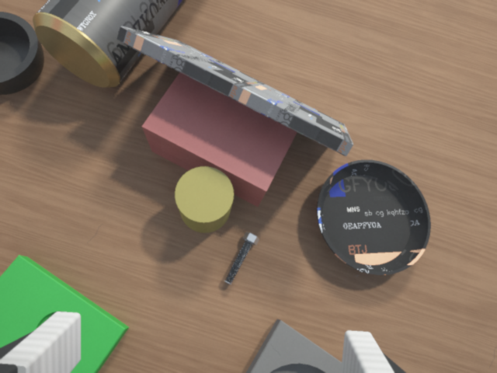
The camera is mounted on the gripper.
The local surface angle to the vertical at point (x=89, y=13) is 69°.
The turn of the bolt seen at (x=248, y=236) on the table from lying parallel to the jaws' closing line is 66°.
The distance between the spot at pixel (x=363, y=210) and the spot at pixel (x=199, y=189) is 4 inches.
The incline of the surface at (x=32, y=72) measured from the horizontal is 82°.
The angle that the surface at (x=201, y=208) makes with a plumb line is 90°.
